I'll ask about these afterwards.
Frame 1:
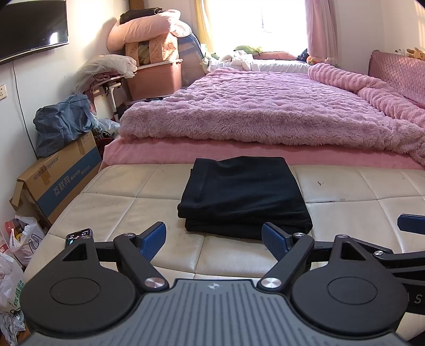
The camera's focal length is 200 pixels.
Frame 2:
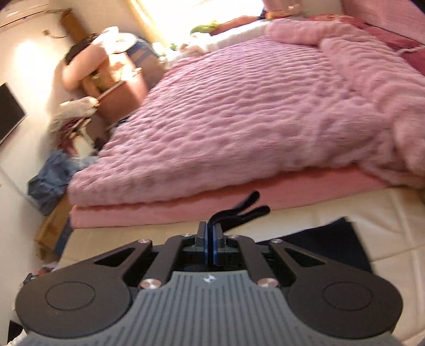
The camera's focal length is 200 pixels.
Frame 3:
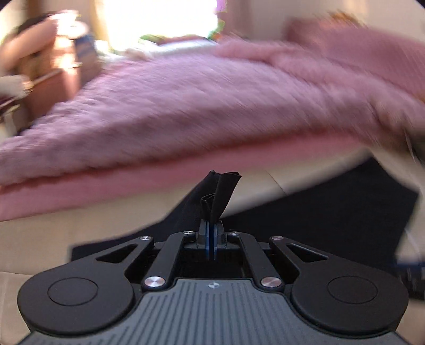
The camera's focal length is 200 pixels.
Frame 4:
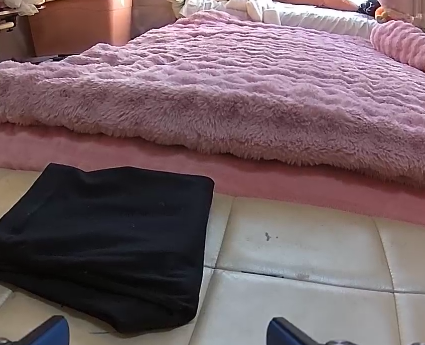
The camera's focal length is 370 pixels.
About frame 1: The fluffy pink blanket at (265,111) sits 22 in from the camera.
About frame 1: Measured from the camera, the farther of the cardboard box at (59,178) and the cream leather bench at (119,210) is the cardboard box.
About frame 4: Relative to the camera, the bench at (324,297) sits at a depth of 14 in.
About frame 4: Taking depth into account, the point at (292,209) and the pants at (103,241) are 10 in apart.
